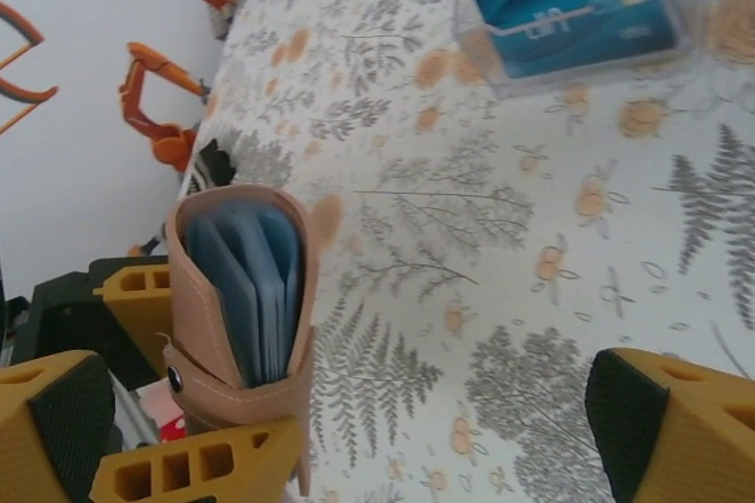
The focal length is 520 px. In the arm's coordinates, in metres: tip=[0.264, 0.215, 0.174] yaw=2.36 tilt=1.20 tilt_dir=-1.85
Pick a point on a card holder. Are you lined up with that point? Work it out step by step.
Card holder: pixel (241, 313)
Spot straight below the gripper: (706, 415)
Error right in the picture ~ -0.064 m
Error up in the picture ~ 0.026 m
Picture right, in the arm's axes = (cos(yaw), sin(yaw)) = (cos(2.36), sin(2.36)) = (-0.710, 0.704)
Picture up, in the arm's axes = (-sin(yaw), cos(yaw)) = (-0.704, -0.710)
Move = error right * picture right + error up * picture up = -0.064 * (-0.710, 0.704) + 0.026 * (-0.704, -0.710) = (0.027, -0.064) m
Target = tip + move = (0.264, 0.215) + (0.027, -0.064) = (0.291, 0.151) m
Distance to move = sqrt(0.027**2 + (-0.064)**2) = 0.069 m
Lined up (within 0.02 m)? 0.069 >= 0.02, so no
